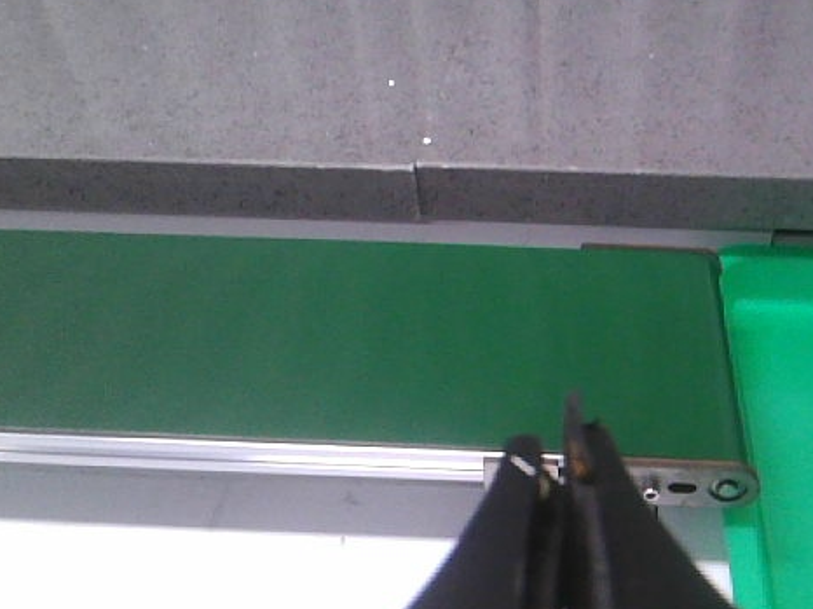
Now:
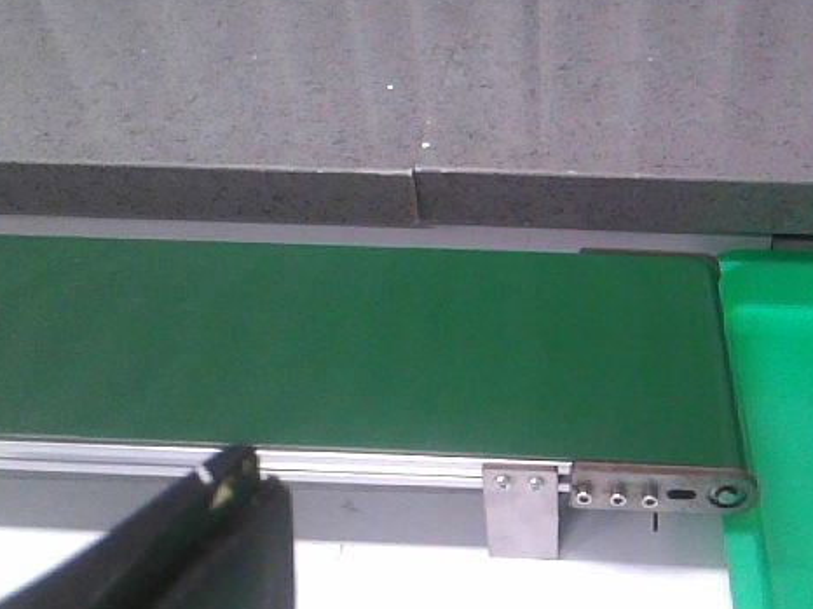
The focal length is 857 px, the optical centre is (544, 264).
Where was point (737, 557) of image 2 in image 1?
[737, 551]
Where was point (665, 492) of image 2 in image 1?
[666, 486]
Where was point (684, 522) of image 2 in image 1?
[685, 515]
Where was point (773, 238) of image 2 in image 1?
[774, 233]
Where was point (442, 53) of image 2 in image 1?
[443, 49]
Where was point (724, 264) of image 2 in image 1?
[725, 259]
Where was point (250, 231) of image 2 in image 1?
[251, 226]
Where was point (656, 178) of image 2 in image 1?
[657, 174]
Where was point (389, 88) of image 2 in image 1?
[391, 84]
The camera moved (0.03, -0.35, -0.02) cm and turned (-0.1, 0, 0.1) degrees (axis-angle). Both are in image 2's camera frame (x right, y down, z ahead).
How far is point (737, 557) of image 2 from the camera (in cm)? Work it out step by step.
In image 1: (737, 551)
Lens distortion: small
Without the rotation = (737, 551) rotated by (0.1, 0, -0.1) degrees = (737, 549)
Disparity in y = 549 - 557 = -8 px, too small to triangulate
Depth by eye ≈ 39.1 cm
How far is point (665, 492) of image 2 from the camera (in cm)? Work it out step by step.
In image 1: (666, 486)
Lens distortion: small
Without the rotation = (666, 486) rotated by (0.1, 0, -0.1) degrees = (666, 484)
Disparity in y = 484 - 492 = -8 px, too small to triangulate
Depth by eye ≈ 38.0 cm
